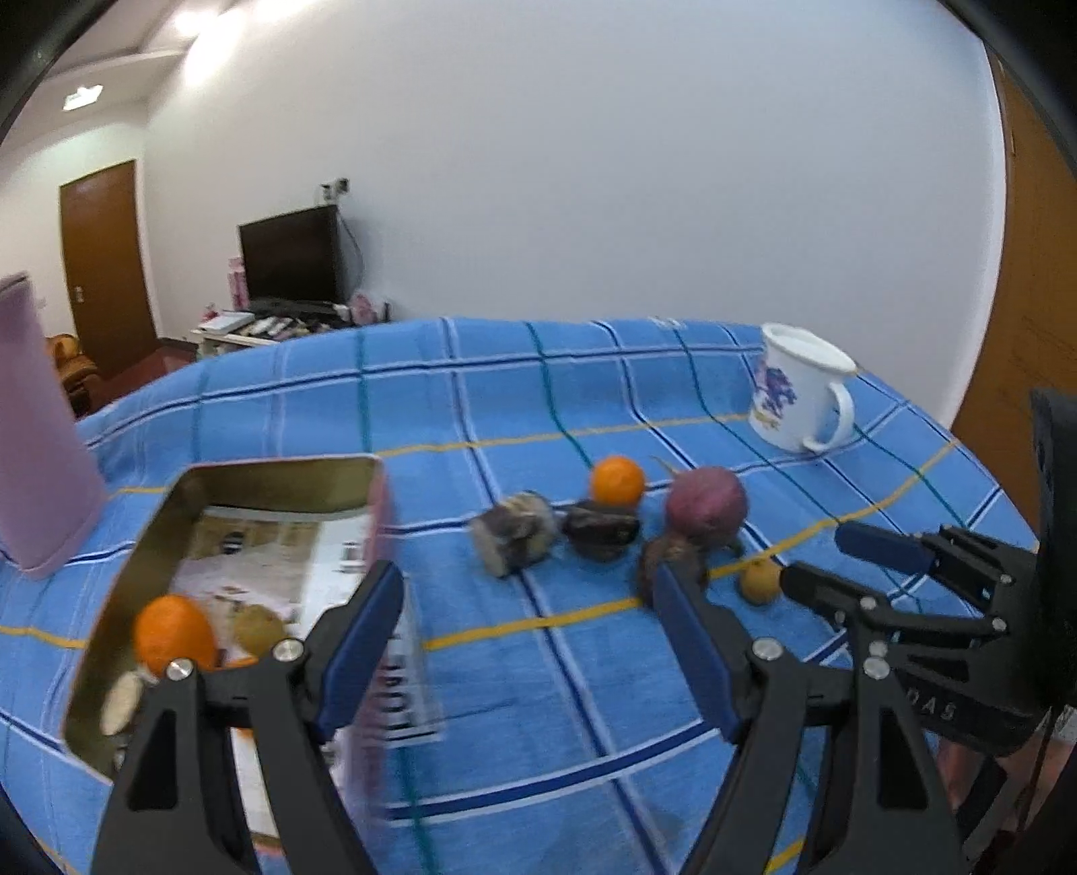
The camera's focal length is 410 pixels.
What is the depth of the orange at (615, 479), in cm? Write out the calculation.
Physical span ≈ 3.3 cm
Endpoints: (591, 477), (645, 483)
Span in pixels = √((645 − 591)² + (483 − 477)²) = 54 px
Depth = focal length × physical span / span in pixels = 410 × 3.3 / 54 = 25.1 cm
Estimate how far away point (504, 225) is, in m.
1.221
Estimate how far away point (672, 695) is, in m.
0.156
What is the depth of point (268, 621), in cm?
14.9
